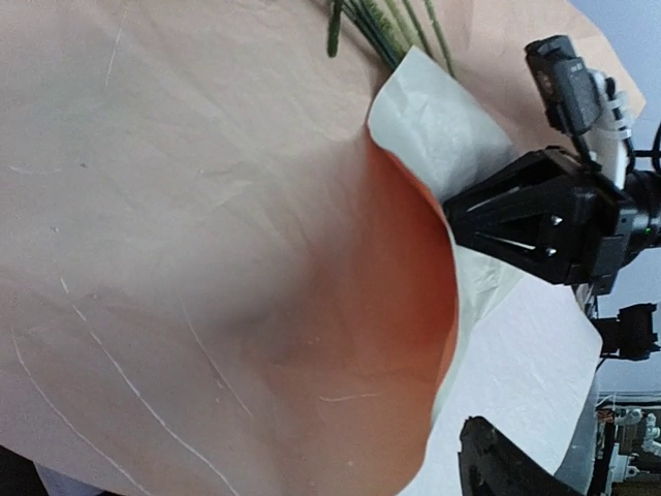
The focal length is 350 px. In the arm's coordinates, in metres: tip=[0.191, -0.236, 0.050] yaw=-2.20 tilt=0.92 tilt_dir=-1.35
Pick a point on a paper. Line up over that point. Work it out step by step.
Paper: at (228, 291)
Where the gripper would land: (279, 415)
Offset right in the image ~ -0.020 m
Offset up in the image ~ 0.045 m
Image right, in the arm's axes = (cos(yaw), sin(yaw)) = (cos(-2.20), sin(-2.20)) = (-0.589, -0.808)
Image up, in the arm's axes = (-sin(yaw), cos(yaw)) = (0.808, -0.589)
Move = offset right * image right + offset up * image up = -0.020 * (-0.589, -0.808) + 0.045 * (0.808, -0.589) = (0.048, -0.010) m
New position = tip + move = (0.191, -0.236) + (0.048, -0.010) = (0.239, -0.246) m
Distance to move = sqrt(0.048**2 + (-0.010)**2) = 0.049 m
Already lined up (within 0.02 m)? 0.049 >= 0.02, so no
